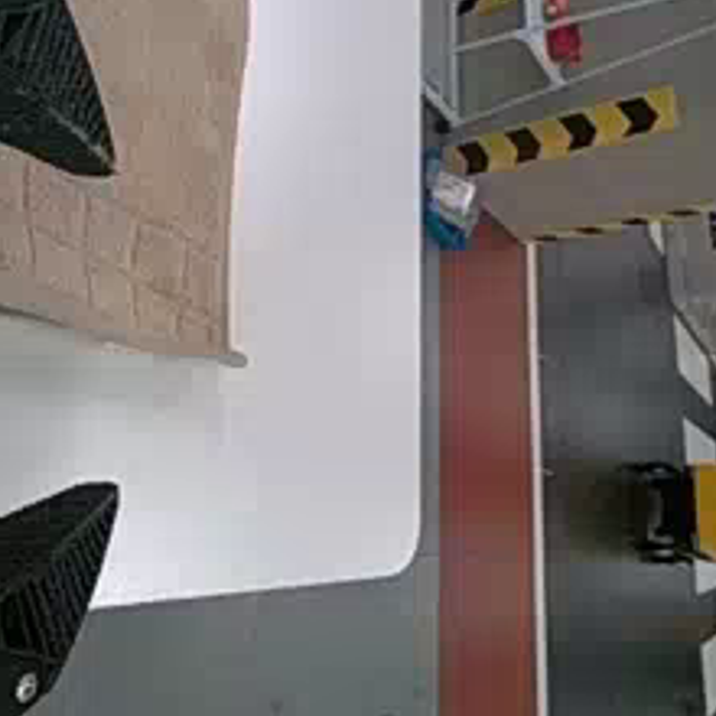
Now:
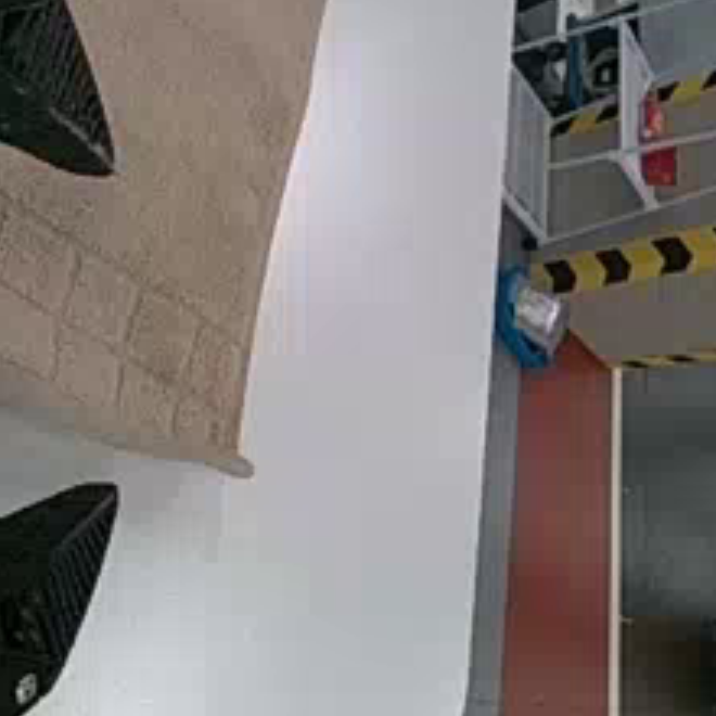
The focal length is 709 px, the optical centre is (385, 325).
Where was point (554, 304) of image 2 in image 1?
[469, 185]
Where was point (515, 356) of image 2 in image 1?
[435, 239]
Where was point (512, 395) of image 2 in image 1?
[435, 276]
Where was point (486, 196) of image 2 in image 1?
[408, 103]
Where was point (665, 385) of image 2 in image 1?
[576, 256]
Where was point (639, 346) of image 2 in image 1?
[550, 221]
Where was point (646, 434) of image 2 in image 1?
[559, 303]
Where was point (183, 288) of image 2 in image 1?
[170, 216]
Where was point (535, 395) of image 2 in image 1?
[455, 274]
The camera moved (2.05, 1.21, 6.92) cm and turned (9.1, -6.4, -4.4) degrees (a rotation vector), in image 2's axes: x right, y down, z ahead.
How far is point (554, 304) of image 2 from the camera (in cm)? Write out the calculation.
In image 1: (469, 185)
Lens distortion: small
With the camera's turn undone = (469, 185) rotated by (-9.1, 6.4, 4.4) degrees = (555, 308)
Disparity in y = 308 - 304 = 4 px, too small to triangulate
Estimated depth ≈ 227.4 cm
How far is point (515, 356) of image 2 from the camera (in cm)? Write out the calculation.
In image 1: (435, 239)
Lens distortion: small
With the camera's turn undone = (435, 239) rotated by (-9.1, 6.4, 4.4) degrees = (517, 359)
Disparity in y = 359 - 356 = 3 px, too small to triangulate
Estimated depth ≈ 235.5 cm
